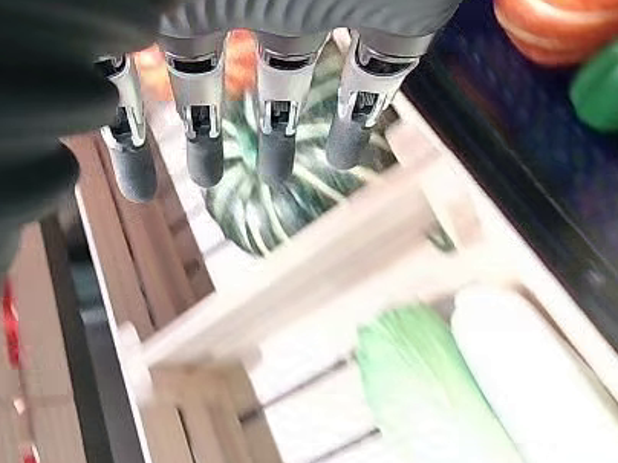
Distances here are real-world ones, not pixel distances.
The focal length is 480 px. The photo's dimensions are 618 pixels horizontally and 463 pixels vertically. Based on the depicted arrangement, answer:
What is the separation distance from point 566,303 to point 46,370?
473 millimetres

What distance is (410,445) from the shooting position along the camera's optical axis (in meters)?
0.418

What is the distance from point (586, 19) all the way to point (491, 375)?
1.020 ft

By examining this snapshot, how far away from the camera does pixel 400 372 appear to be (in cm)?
43.3

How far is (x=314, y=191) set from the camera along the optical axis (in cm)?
47.2

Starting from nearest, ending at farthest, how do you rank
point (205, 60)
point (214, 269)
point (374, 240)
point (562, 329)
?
point (205, 60) → point (562, 329) → point (374, 240) → point (214, 269)

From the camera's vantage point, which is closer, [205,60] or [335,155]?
[205,60]

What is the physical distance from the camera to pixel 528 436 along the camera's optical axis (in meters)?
0.374

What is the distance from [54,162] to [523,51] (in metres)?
0.571

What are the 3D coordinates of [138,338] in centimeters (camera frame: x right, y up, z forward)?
(-18.1, -11.3, 48.6)

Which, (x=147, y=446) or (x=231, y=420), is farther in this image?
(x=231, y=420)

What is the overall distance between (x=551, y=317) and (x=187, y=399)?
0.355 metres

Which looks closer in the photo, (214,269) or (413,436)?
(413,436)

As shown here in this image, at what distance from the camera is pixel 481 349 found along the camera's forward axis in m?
0.413

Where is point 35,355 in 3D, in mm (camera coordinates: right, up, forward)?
(-285, -128, 463)

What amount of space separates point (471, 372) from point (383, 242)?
14.3cm

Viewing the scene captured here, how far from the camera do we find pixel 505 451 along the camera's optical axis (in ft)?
1.259

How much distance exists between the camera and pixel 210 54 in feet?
0.440

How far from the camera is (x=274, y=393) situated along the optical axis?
55.9cm

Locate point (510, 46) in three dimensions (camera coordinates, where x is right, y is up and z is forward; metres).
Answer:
(0.203, 0.187, 0.568)

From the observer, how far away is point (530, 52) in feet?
1.782

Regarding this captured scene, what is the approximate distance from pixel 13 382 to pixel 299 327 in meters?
0.314

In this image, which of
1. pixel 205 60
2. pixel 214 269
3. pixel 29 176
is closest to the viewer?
pixel 29 176
